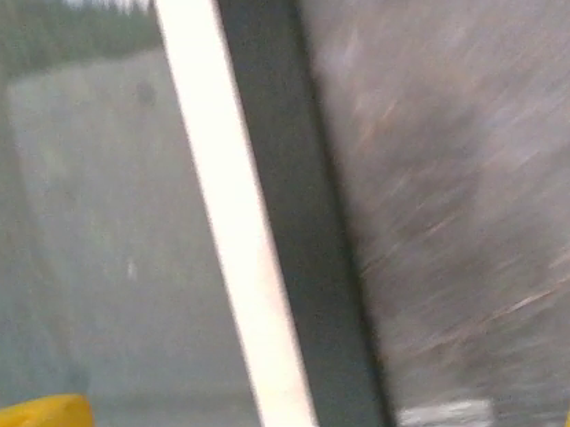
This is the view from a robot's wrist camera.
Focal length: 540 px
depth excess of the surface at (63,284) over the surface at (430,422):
3 cm
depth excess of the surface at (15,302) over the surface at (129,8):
3 cm
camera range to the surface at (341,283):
17 cm
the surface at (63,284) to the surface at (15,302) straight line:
2 cm
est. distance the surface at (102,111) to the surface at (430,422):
15 cm
